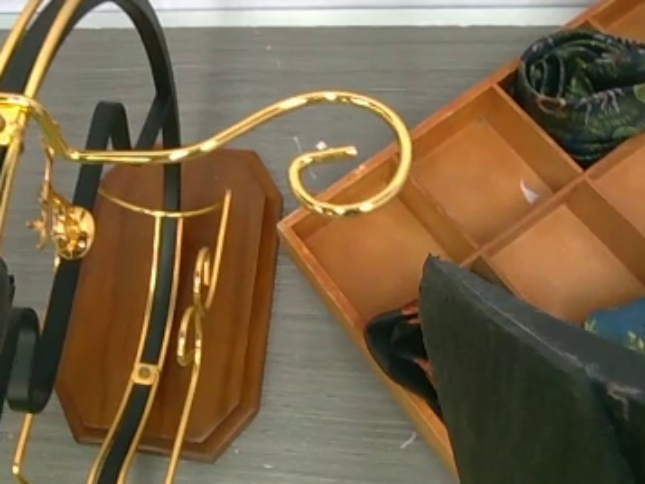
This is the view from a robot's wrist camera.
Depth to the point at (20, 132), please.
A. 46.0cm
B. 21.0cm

B. 21.0cm

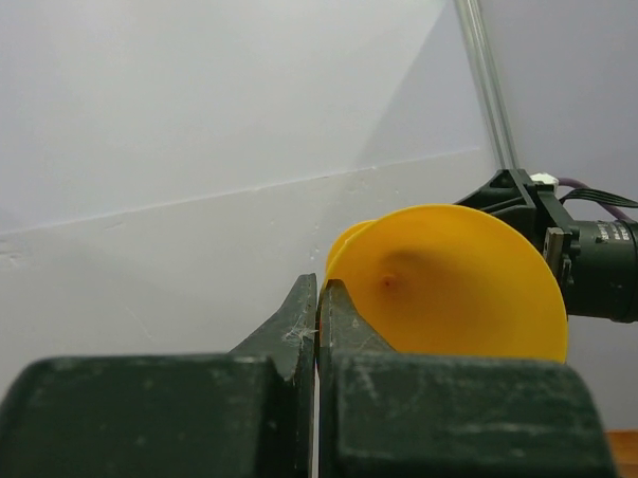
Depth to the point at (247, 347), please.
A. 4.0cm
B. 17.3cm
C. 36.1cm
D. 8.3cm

D. 8.3cm

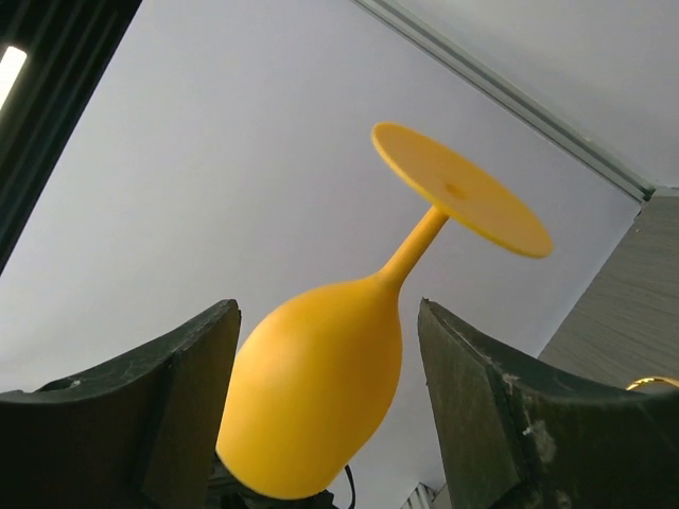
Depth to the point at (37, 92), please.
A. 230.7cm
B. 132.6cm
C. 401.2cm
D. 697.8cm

A. 230.7cm

